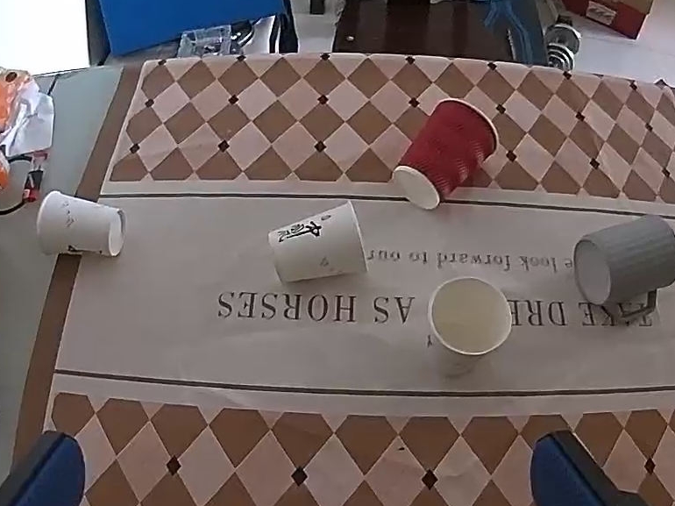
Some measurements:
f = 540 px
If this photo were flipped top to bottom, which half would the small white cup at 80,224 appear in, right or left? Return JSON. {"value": "left"}
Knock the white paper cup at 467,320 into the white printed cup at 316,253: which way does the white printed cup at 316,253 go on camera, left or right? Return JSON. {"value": "left"}
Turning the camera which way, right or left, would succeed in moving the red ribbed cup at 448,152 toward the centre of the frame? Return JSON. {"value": "right"}
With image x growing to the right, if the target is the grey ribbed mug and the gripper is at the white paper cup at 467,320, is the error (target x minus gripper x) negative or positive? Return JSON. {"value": "positive"}
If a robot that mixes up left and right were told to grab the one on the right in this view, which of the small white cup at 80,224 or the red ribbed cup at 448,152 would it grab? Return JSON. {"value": "the small white cup"}
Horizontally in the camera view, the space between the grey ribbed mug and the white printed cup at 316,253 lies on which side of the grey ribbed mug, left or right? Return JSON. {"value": "left"}
